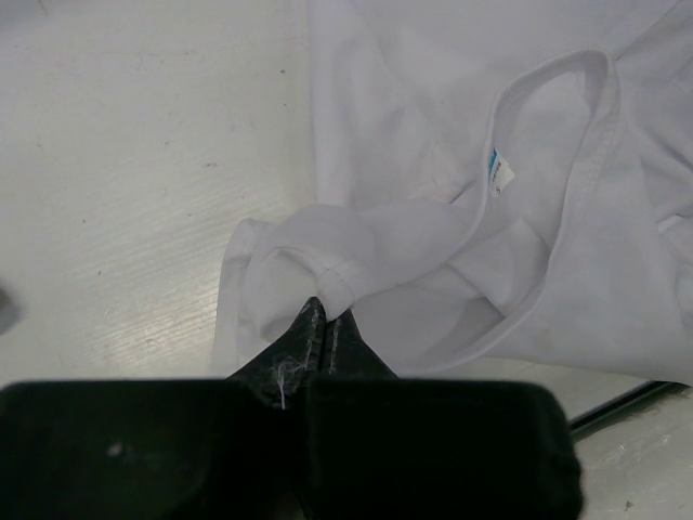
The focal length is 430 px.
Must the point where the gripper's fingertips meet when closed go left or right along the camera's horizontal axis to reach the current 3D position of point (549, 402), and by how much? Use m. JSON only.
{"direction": "right", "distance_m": 0.022}

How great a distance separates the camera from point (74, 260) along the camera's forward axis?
25.7cm

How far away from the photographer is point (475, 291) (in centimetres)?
24.9

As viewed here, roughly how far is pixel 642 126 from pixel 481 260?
0.478 feet

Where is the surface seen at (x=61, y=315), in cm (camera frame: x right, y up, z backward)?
(-17.2, -3.1, -25.4)

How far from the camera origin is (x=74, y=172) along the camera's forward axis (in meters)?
0.262

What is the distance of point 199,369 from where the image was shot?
256 mm

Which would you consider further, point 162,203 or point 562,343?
point 162,203

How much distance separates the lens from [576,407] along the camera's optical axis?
268mm

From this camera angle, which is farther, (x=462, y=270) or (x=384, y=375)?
(x=462, y=270)

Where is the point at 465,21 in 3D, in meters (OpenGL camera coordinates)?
(0.081, 0.166, -0.289)

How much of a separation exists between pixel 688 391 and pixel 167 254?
1.127 feet

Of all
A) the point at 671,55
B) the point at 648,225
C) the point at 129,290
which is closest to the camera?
the point at 648,225

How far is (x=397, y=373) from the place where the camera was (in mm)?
246

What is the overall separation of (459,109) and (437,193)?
0.060 metres

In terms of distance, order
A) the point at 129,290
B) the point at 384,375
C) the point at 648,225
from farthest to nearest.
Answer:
the point at 129,290 > the point at 648,225 > the point at 384,375

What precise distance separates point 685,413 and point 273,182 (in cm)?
30.4

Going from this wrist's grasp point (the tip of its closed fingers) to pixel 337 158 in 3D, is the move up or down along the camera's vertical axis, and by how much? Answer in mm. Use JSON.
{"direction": "up", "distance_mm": 79}

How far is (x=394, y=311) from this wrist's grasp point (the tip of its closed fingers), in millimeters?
110

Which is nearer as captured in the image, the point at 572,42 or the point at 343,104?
the point at 343,104

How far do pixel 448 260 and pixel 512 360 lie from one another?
8.0 centimetres

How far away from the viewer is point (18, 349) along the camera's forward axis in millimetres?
250

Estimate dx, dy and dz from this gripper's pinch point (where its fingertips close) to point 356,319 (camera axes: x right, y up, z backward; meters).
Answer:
(0.012, -0.016, -0.103)

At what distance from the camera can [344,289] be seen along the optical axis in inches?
5.81

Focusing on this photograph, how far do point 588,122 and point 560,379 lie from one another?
0.160 m

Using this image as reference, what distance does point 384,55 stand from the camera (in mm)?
273

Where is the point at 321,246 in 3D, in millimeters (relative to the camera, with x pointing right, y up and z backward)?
(-10, 7, -170)
